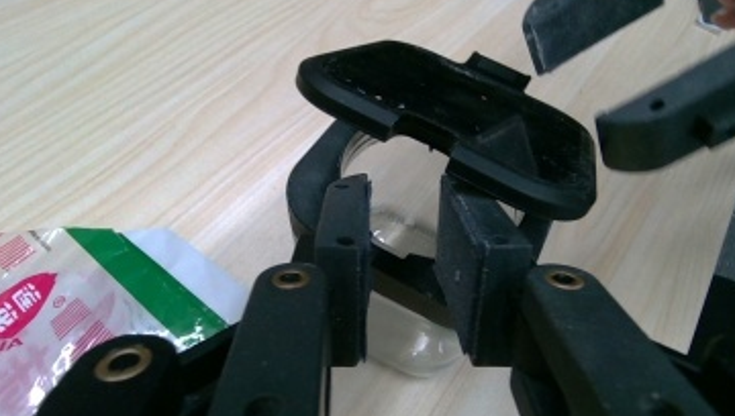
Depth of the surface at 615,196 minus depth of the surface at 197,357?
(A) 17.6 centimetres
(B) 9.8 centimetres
(A) 17.6 centimetres
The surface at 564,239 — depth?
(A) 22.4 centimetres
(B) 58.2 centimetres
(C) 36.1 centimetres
(A) 22.4 centimetres
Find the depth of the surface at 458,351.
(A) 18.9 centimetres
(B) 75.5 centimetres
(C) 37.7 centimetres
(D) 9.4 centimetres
(A) 18.9 centimetres
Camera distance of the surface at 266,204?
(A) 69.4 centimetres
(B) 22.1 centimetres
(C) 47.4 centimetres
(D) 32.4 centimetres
(B) 22.1 centimetres
